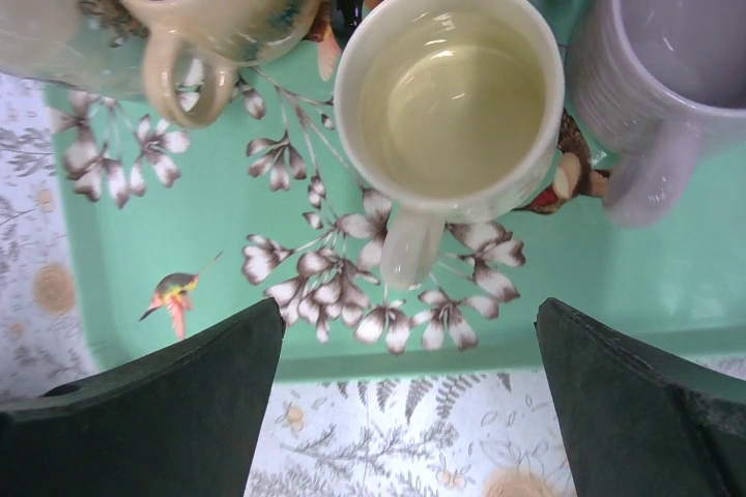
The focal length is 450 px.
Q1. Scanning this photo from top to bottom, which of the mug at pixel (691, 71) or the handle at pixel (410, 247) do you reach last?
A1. the handle

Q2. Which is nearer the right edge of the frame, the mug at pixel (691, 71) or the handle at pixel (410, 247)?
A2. the mug

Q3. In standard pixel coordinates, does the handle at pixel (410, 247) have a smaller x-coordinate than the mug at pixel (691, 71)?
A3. yes

